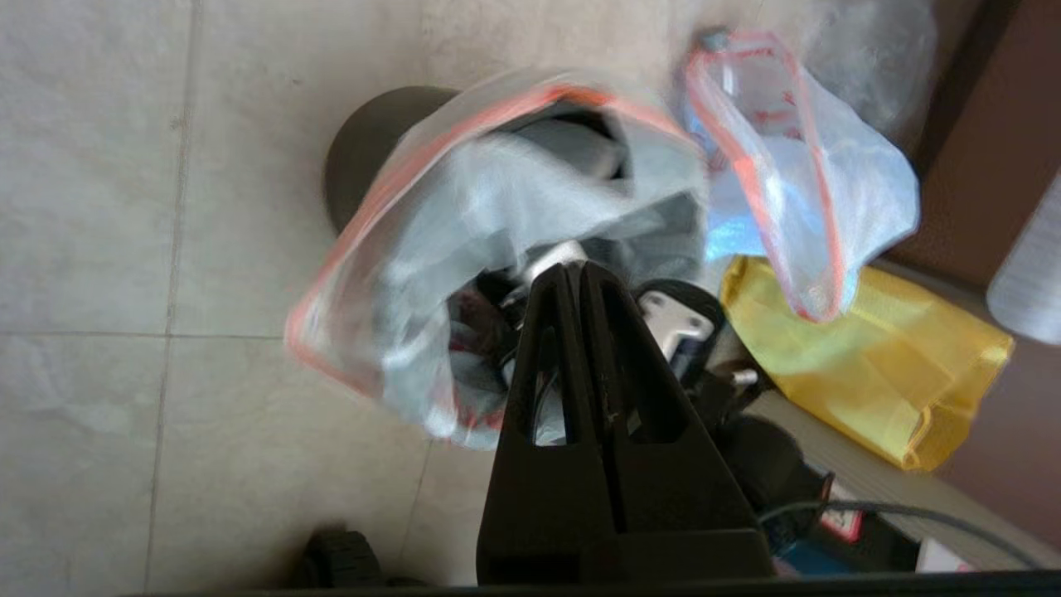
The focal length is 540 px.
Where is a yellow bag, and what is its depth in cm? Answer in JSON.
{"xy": [889, 370], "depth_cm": 70.4}
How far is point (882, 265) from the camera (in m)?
0.738
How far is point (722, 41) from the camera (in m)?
0.652
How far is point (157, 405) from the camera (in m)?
0.523
